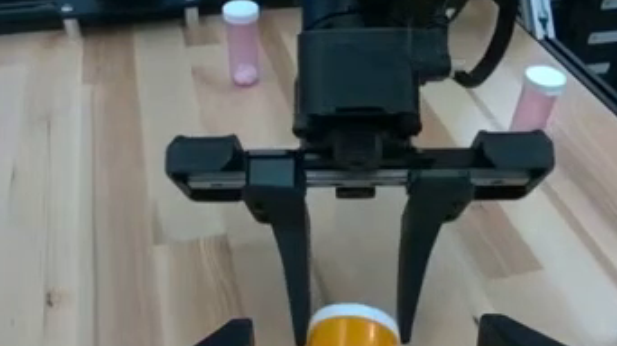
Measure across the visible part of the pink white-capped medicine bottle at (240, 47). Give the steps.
True size ≈ 6.4 cm
Edge pixels: (240, 0), (240, 85)
Size in the image = 85 - 0 = 85 px
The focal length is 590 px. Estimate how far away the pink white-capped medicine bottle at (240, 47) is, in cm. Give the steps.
Distance = focal length * true size / size in the image = 590 * 6.4 / 85 = 44.4 cm
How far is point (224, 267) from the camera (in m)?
0.340
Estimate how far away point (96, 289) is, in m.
0.326
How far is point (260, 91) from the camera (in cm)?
47.1
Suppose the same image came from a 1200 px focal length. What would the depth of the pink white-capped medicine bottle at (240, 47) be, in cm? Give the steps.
Distance = focal length * true size / size in the image = 1200 * 6.4 / 85 = 90.4 cm
